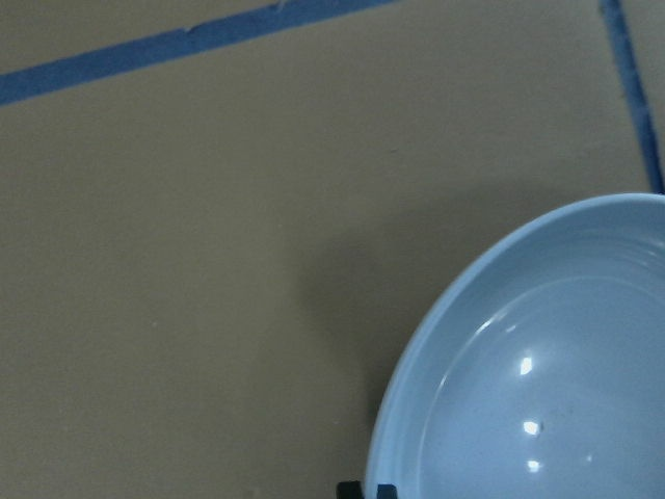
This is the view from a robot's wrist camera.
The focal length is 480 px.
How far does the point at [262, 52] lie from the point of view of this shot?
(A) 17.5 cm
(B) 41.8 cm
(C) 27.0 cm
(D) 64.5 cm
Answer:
(A) 17.5 cm
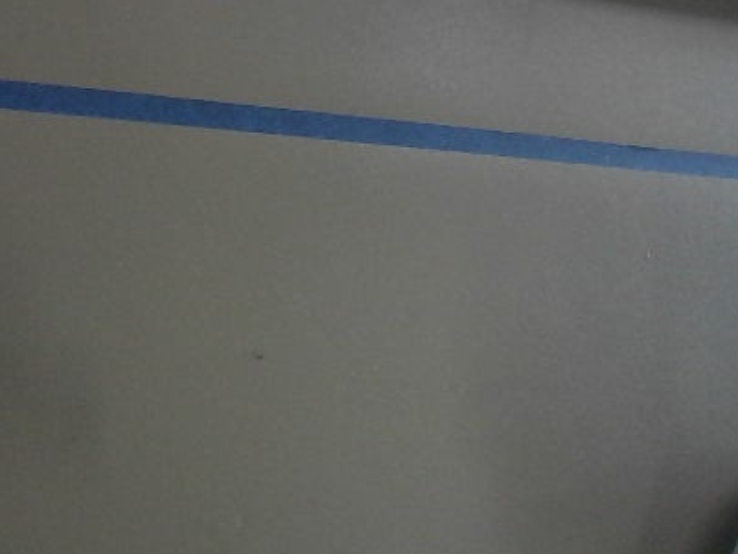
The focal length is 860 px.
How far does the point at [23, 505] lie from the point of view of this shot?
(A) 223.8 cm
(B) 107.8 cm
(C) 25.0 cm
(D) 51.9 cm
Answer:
(C) 25.0 cm
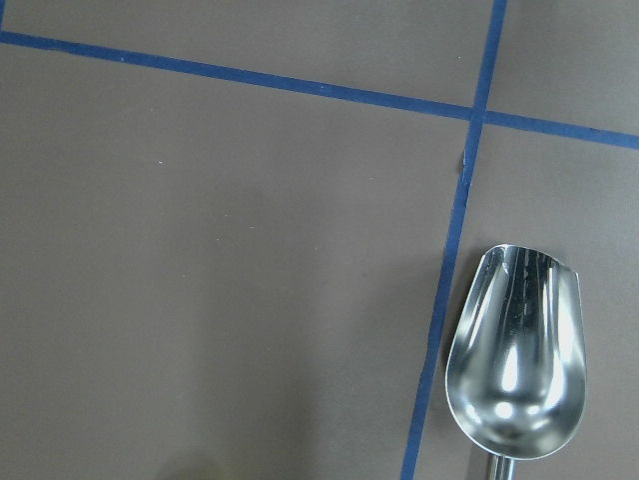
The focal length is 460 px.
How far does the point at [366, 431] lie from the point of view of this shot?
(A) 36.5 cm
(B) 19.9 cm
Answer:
(A) 36.5 cm
